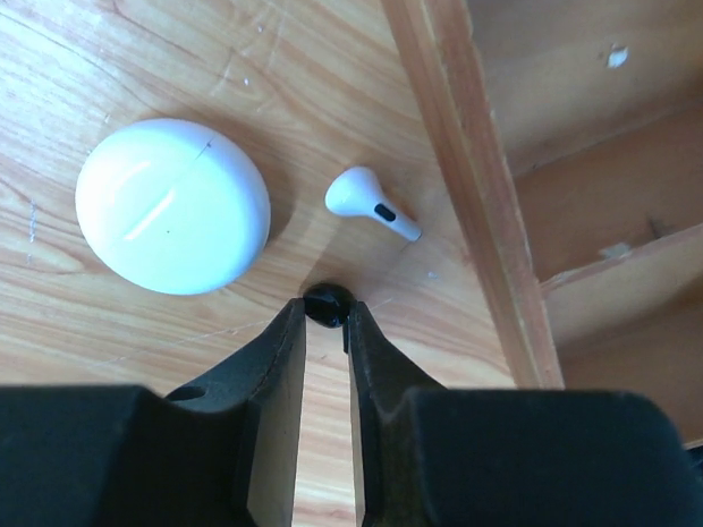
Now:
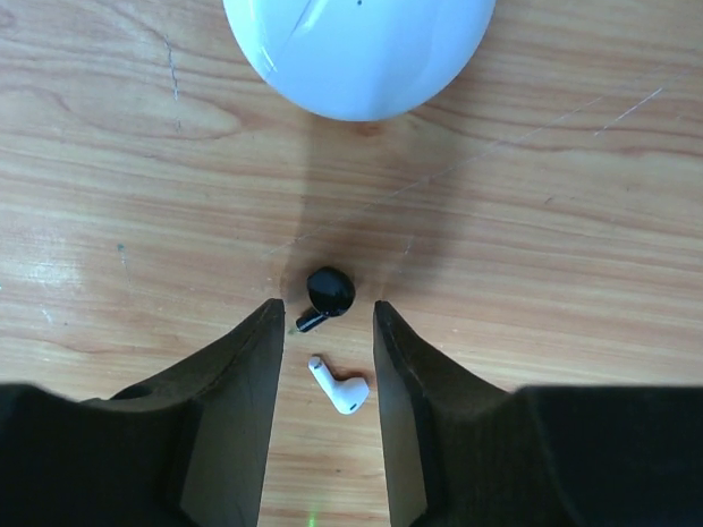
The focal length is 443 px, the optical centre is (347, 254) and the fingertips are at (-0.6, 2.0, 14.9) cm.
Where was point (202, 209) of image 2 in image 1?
[36, 323]
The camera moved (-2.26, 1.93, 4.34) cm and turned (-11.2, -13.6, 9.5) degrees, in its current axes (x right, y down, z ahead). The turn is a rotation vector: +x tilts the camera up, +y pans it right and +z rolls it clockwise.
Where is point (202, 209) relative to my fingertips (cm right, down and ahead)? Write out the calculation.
In image 1: (36, 323)
Lens distortion: small
Without the rotation = (36, 323) rotated by (11.2, 13.6, -9.5) degrees = (183, 268)
Shift in y = 268 - 209 = 59 px
Pixels from centre = 268 - 254 = 14 px
Depth = (focal length · move down - pixels from centre · move ahead) / shift = (443 · 1.93 - 14 · 4.34) / 59 = (854.99 - 60.76) / 59 = 794.23 / 59 = 13.5 cm
Right of the camera = (x - centre x) · depth / focal length = (202 - 347) · 13.5 / 443 = -4.4 cm
Down from the camera = (y - centre y) · depth / focal length = (209 - 254) · 13.5 / 443 = -1.4 cm
From the fingertips = (right, down, depth) - fingertips = (-4.4, -1.4, 13.5) - (-0.6, 2.0, 14.9) = (-3.8, -3.4, -1.4) cm
Between the fingers? no
